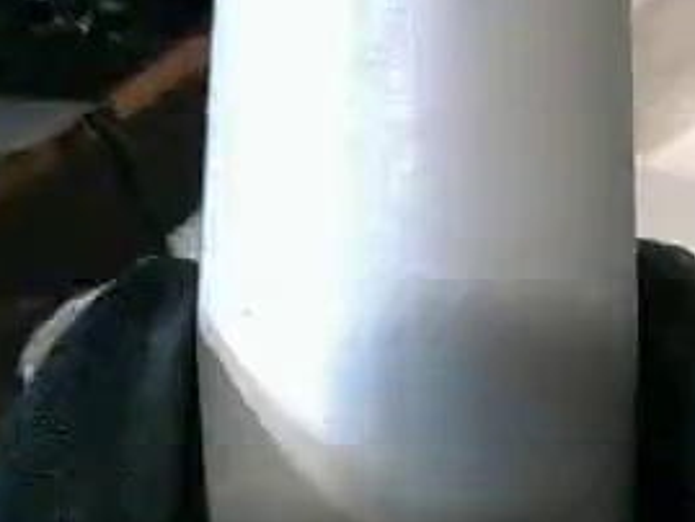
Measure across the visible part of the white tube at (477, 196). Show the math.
Physical span: about 3.6 cm
Edges: (207, 196), (629, 196)
Apparent span = 629 - 207 = 422 px
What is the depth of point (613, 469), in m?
0.083
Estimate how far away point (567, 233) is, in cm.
8.3
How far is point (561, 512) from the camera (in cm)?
8.0
